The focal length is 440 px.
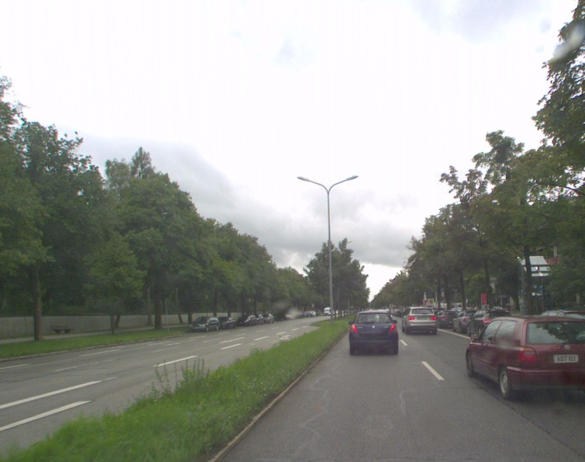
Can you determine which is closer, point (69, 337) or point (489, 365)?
point (489, 365)

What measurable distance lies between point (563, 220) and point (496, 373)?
1104cm

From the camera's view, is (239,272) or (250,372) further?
(239,272)

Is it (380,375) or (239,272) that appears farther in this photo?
(239,272)

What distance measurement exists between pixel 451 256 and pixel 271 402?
90.9 feet

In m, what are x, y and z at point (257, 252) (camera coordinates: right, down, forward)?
(-5.07, 3.57, 73.03)

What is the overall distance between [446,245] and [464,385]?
31332 mm

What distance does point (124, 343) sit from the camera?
2943cm

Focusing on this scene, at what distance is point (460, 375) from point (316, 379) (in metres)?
3.13

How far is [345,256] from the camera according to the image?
5259cm

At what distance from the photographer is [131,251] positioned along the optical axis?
36349 mm

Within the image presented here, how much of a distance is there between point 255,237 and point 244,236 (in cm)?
196

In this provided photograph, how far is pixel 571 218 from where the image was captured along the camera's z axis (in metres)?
15.1

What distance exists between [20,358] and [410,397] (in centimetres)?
2017

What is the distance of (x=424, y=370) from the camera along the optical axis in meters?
9.94

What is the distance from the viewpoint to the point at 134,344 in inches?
1085

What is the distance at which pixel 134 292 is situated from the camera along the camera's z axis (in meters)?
36.0

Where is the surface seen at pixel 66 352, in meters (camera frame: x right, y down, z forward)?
(-11.30, 6.24, 24.16)

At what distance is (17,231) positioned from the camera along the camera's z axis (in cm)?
2329

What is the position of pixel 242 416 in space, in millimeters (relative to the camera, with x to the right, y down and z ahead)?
(-586, 2179, 5200)

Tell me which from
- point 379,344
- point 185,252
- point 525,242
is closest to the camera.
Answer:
point 379,344

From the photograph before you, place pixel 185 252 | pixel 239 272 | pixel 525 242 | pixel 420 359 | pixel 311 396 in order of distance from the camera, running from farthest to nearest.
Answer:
pixel 239 272, pixel 185 252, pixel 525 242, pixel 420 359, pixel 311 396

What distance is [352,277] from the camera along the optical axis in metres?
51.9
